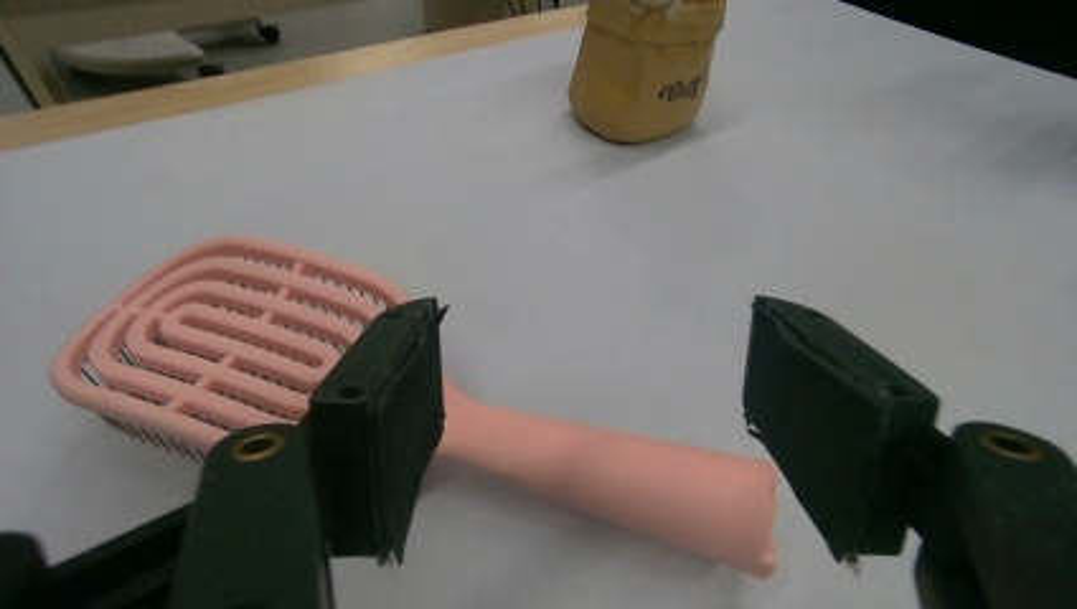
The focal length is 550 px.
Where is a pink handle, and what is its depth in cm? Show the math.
Pixel: (689, 496)
Edges: (596, 514), (625, 433)
Size in the image = sqrt((625 - 596)**2 + (514 - 433)**2) = 86 px
True size ~ 2.4 cm
Distance = focal length * true size / size in the image = 550 * 2.4 / 86 = 15.3 cm
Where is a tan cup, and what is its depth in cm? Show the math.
Pixel: (641, 74)
Edges: (575, 71), (707, 71)
Size in the image = 707 - 575 = 132 px
True size ~ 7.7 cm
Distance = focal length * true size / size in the image = 550 * 7.7 / 132 = 32.1 cm
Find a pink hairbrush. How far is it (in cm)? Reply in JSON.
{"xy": [199, 361], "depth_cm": 16.2}
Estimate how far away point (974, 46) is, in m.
0.504
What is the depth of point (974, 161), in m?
0.351
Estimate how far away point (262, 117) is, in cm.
33.3
